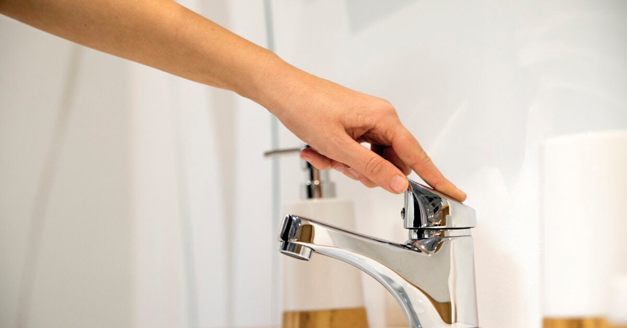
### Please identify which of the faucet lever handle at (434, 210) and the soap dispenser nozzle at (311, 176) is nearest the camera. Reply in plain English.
Comparing how far the faucet lever handle at (434, 210) and the soap dispenser nozzle at (311, 176) are from the camera, the nearer is the faucet lever handle.

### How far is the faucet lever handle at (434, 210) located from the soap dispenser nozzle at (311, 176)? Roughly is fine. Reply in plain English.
The vector from the faucet lever handle at (434, 210) to the soap dispenser nozzle at (311, 176) has a length of 17 centimetres.

